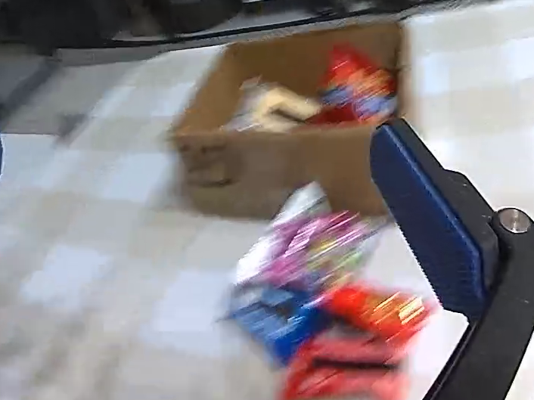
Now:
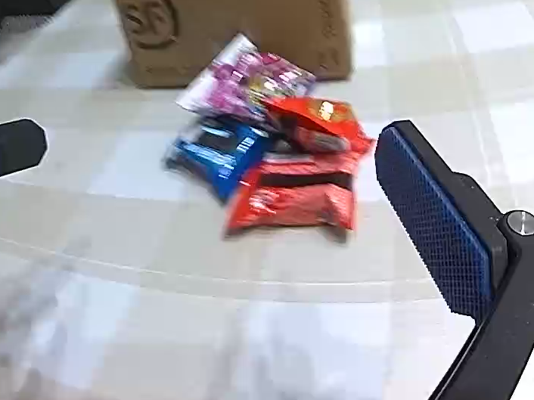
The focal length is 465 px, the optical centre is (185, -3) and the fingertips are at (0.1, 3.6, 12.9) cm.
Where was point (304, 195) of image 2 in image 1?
[357, 378]
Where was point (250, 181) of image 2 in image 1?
[305, 359]
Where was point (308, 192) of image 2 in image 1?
[362, 376]
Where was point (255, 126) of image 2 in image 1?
[312, 299]
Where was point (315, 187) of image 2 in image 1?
[368, 371]
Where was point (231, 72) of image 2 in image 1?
[293, 236]
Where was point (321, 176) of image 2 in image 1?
[375, 362]
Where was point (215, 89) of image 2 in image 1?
[274, 256]
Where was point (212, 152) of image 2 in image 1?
[268, 321]
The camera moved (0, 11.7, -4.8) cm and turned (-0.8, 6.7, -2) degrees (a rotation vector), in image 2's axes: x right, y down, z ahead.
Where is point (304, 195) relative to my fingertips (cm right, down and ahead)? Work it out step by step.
Same point in image 1: (357, 378)
Lens distortion: too large to triangulate
Depth by eye ≈ 25.8 cm
Right of the camera ≈ 7.2 cm
Down from the camera ≈ 12.0 cm
Offset = (right, down, depth) − fingertips = (7.2, 12.0, 25.8) − (0.1, 3.6, 12.9) = (7.1, 8.4, 12.9) cm
Between the fingers? no
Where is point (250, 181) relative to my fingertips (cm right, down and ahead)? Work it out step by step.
Same point in image 1: (305, 359)
Lens distortion: too large to triangulate
Depth by eye ≈ 29.6 cm
Right of the camera ≈ 4.4 cm
Down from the camera ≈ 12.5 cm
Offset = (right, down, depth) − fingertips = (4.4, 12.5, 29.6) − (0.1, 3.6, 12.9) = (4.3, 8.9, 16.7) cm
Between the fingers? no
